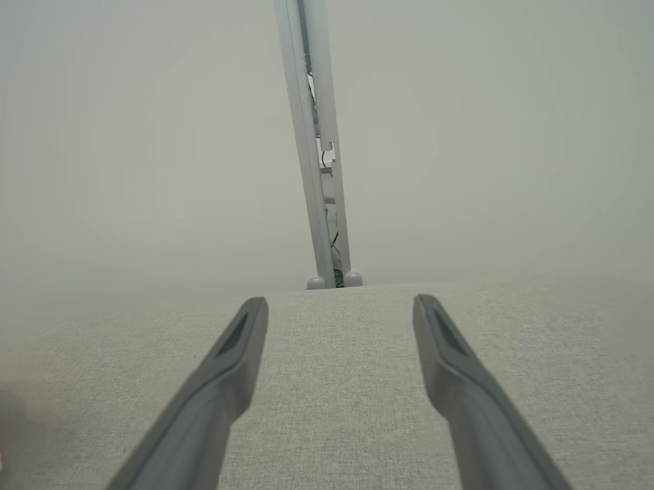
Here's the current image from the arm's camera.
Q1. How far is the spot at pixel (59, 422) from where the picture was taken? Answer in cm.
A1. Its depth is about 27.1 centimeters.

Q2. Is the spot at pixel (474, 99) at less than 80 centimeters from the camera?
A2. yes

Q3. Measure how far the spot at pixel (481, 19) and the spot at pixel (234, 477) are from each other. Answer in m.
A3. Somewhere around 0.681 meters.

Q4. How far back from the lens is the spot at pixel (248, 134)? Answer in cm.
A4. About 65.9 centimeters.

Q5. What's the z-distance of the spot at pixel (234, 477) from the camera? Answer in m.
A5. Somewhere near 0.211 meters.

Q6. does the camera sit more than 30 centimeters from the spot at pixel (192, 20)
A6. yes

